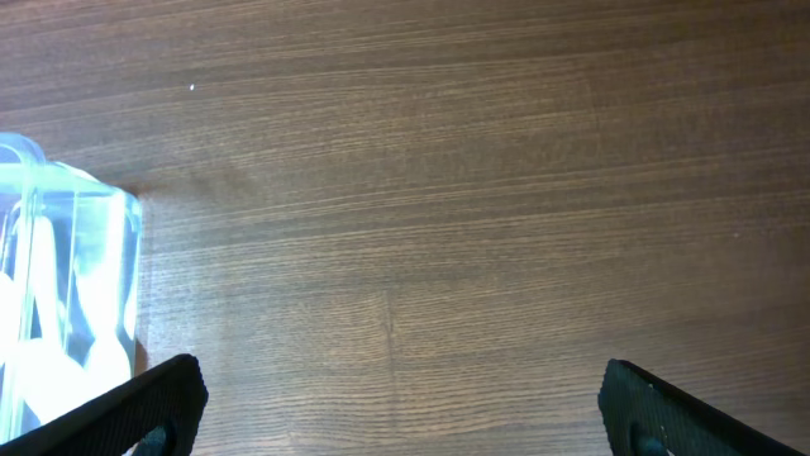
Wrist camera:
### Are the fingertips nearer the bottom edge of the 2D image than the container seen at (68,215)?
yes

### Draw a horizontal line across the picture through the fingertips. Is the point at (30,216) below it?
no

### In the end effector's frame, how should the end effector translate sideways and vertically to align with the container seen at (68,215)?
left: 254 millimeters; down: 50 millimeters

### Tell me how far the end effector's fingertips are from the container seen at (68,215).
around 333 millimeters

